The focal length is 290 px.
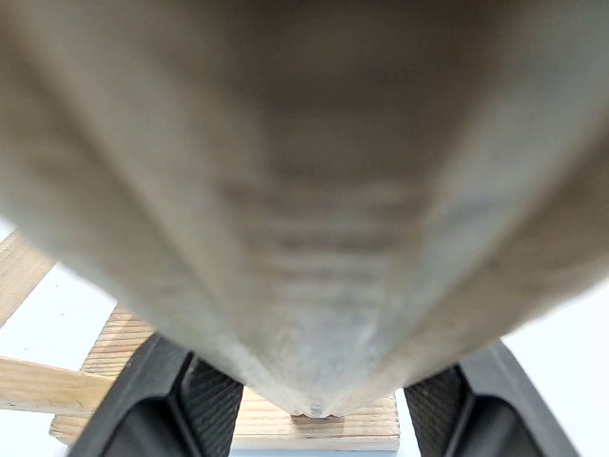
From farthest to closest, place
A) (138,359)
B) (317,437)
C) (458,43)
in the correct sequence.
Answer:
(317,437) > (138,359) > (458,43)

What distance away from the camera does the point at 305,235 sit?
1.59 inches

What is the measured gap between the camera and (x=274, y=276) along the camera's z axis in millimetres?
45

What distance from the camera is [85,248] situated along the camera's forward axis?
0.04m

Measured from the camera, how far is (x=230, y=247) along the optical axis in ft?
0.14

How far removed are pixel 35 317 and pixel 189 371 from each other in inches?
13.26

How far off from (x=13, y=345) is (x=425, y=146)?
38.3 centimetres

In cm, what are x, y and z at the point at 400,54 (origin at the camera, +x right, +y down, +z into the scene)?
(0.9, -2.0, 3.0)

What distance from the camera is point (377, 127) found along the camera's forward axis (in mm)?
33

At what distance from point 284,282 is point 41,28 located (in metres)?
0.04

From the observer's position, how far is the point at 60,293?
298mm

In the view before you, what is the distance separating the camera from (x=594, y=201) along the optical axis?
0.04 metres

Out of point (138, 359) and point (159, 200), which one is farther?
point (138, 359)

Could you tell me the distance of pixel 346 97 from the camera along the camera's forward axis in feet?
0.10

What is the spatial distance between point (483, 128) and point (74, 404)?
19.9cm

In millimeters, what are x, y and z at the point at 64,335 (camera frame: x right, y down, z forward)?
(-229, 82, 265)

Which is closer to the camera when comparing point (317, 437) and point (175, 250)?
point (175, 250)

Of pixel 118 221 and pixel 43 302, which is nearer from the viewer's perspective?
pixel 118 221

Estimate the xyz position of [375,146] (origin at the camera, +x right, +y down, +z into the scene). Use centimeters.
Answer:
(0.8, -1.2, 3.4)

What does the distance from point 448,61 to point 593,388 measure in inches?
10.52

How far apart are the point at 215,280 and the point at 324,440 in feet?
0.48

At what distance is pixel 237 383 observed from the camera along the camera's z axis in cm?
7.6

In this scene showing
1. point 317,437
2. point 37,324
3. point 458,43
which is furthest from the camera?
point 37,324
